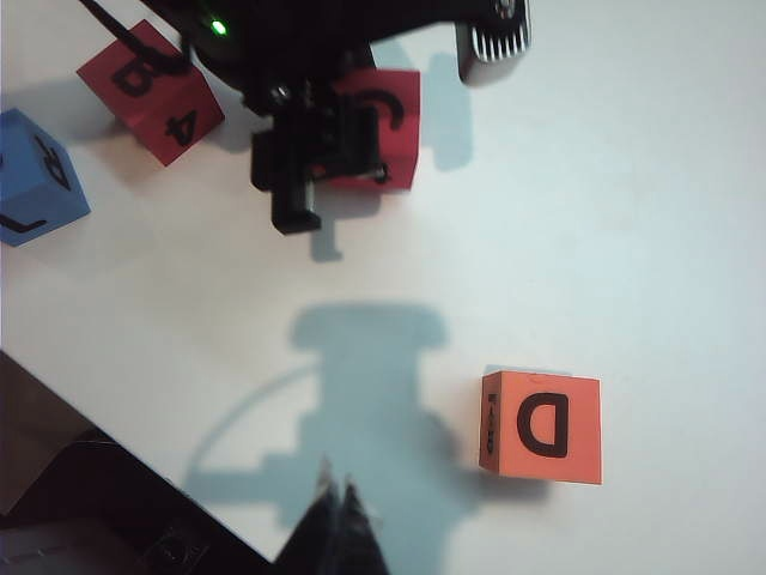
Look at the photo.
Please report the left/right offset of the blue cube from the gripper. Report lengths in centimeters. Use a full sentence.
Measured sideways from the fingers, the position of the blue cube is 18.7 centimetres to the left.
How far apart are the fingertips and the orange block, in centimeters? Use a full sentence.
From the end effector fingertips to the orange block it is 19.7 centimetres.
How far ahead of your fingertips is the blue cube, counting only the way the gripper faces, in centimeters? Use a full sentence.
The forward offset of the blue cube from the gripper's fingertips along the gripper's axis is 21.6 centimetres.
